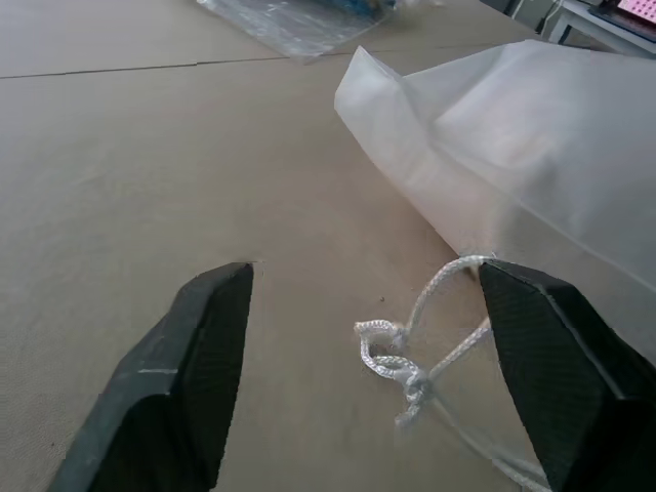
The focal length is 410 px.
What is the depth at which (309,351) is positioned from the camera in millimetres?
139

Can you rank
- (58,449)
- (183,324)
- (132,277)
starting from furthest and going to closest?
(132,277), (58,449), (183,324)

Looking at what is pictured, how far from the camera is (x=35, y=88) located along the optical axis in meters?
0.219

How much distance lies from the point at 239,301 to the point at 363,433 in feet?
0.213

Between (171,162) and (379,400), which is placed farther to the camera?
(171,162)

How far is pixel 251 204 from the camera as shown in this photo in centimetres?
18.9

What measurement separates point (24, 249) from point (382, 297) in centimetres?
13.5

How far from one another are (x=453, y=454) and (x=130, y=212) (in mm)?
151

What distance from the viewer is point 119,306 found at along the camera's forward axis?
138 mm

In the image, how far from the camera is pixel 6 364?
0.117 m

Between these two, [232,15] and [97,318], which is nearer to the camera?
[97,318]

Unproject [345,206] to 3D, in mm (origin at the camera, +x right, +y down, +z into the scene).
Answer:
(9, -21, 203)

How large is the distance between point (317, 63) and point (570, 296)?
0.306 m

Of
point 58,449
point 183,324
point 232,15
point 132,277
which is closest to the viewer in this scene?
point 183,324

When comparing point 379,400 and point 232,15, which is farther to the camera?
point 232,15

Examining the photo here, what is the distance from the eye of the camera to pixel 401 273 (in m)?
0.178

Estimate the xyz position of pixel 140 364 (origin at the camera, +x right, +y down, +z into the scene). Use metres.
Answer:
(-0.028, 0.018, 0.061)

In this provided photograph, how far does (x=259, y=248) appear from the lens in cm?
17.1

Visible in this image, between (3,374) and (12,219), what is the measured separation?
2.62 inches

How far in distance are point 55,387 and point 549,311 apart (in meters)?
0.130

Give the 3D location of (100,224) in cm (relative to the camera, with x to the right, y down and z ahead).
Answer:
(-9.1, -0.9, 16.0)

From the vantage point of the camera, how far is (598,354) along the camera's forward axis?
6.2 centimetres

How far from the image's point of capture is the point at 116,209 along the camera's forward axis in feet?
0.551
